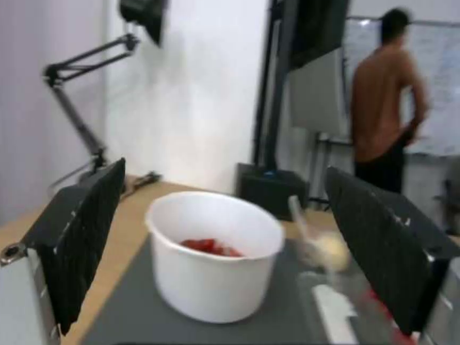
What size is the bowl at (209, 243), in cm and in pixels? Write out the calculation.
Actual size ~ 22.1 cm
Opposite edges: (184, 315), (227, 195)
Size in pixels = sqrt((227 - 184)**2 + (315 - 195)**2) = 127 px
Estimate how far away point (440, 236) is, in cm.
7.8
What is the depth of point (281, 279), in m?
0.51
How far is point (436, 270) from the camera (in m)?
0.07
